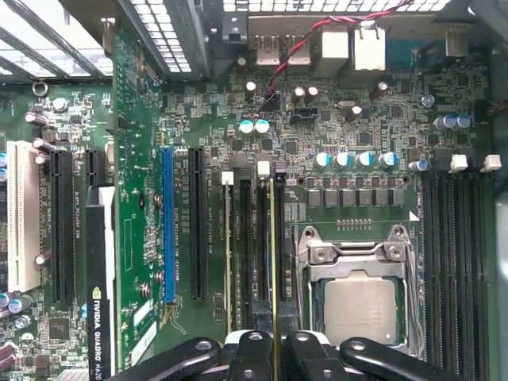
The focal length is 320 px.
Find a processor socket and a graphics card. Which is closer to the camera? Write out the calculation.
Processor socket: pixel (362, 305), depth ~ 18.8 cm
Graphics card: pixel (99, 302), depth ~ 12.3 cm
Depths: 12.3 < 18.8
Closer to the camera: graphics card
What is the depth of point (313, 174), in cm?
19.5
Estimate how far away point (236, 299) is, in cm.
19.0
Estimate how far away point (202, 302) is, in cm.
19.3
